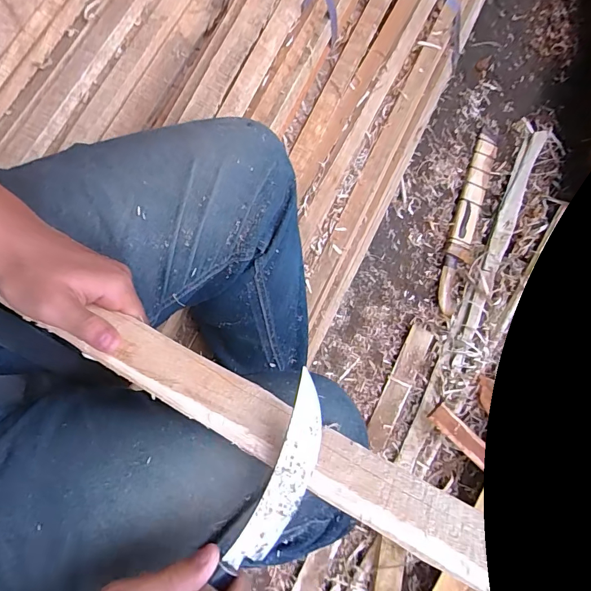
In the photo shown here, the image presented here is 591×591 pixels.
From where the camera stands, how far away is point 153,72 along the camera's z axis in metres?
0.557

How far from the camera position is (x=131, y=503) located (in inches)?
10.30

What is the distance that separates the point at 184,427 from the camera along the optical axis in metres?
0.286

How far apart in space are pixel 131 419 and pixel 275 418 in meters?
0.108

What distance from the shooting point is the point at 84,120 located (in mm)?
526

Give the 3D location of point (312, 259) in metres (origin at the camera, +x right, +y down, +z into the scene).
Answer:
(0.030, -0.062, 0.708)

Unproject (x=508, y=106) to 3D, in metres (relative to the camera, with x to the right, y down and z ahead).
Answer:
(0.540, -0.478, 1.031)

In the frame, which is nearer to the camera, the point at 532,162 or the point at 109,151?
the point at 109,151

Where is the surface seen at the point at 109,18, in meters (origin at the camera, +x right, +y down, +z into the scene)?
(-0.253, -0.376, 0.554)

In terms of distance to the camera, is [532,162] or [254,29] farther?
[532,162]

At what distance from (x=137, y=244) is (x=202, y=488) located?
0.697 feet

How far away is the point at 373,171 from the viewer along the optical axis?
0.728m

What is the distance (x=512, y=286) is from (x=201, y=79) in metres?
0.802

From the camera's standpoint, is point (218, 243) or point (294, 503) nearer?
point (294, 503)

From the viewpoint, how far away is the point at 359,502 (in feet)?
0.801

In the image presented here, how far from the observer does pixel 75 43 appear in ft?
1.806

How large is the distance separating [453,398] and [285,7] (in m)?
0.788

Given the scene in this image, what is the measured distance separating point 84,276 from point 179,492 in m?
0.164

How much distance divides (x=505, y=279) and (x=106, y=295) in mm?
897

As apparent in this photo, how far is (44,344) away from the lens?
33.7 cm

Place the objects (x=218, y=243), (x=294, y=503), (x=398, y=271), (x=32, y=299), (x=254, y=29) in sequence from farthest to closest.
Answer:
(x=398, y=271) > (x=254, y=29) > (x=218, y=243) > (x=32, y=299) > (x=294, y=503)

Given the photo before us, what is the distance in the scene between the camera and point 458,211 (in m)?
0.984

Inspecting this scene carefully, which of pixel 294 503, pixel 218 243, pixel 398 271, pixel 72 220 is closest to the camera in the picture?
pixel 294 503
